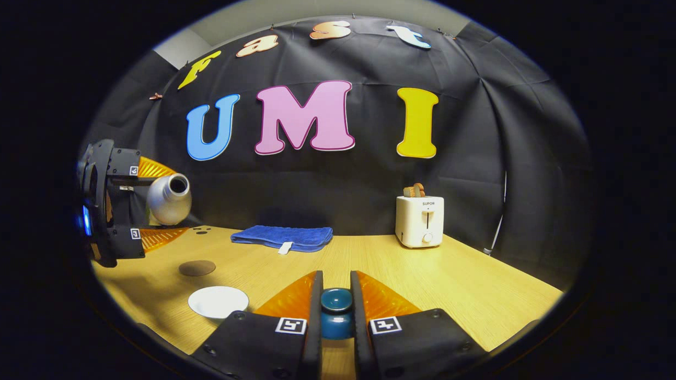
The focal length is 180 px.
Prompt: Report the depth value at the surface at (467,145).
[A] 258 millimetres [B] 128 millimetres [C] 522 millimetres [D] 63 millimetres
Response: [C]

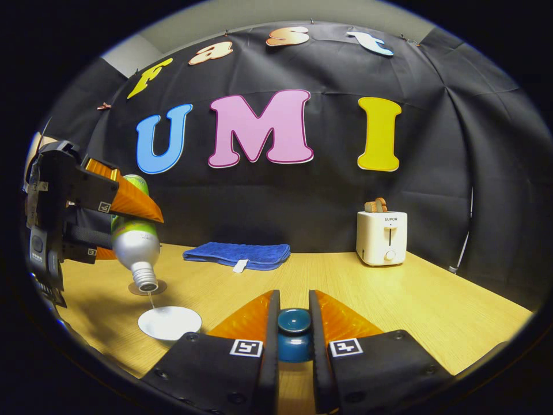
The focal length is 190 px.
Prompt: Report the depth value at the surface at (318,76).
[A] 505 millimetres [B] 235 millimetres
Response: [A]

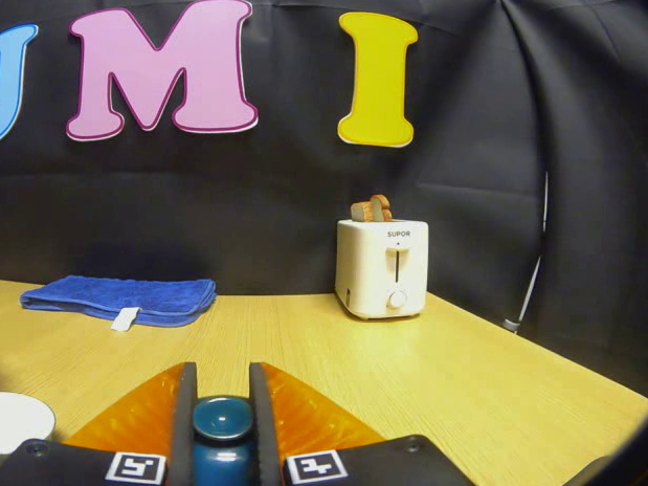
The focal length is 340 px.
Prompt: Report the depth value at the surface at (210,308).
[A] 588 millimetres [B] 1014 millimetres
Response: [A]

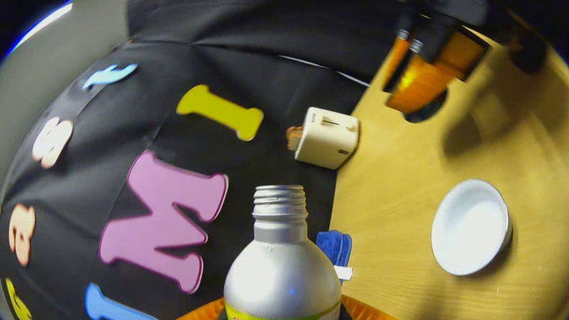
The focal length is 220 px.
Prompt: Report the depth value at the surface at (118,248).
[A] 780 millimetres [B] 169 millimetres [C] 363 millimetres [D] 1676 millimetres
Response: [C]

